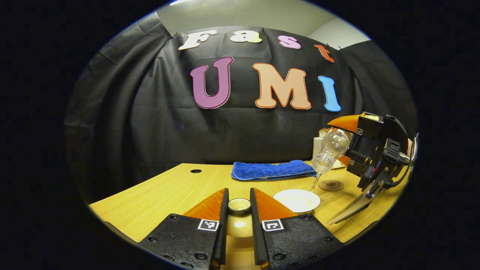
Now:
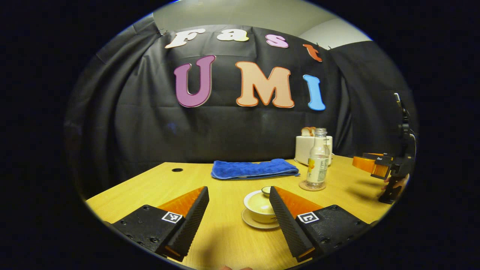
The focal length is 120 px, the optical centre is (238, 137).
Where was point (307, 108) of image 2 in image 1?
[324, 109]
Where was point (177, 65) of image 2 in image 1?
[193, 67]
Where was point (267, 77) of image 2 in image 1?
[284, 78]
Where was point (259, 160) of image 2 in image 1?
[278, 161]
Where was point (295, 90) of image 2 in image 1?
[311, 91]
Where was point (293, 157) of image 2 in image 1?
[310, 158]
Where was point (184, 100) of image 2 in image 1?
[202, 102]
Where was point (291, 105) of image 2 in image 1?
[309, 106]
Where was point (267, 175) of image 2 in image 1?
[287, 176]
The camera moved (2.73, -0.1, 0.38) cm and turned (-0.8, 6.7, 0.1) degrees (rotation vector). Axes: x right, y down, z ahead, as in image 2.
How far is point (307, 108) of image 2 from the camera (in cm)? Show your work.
Same point in image 1: (324, 109)
Lens distortion: too large to triangulate
Depth ≈ 64.5 cm
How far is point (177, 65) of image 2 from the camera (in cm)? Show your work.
Same point in image 1: (193, 67)
Lens distortion: too large to triangulate
Depth ≈ 53.9 cm
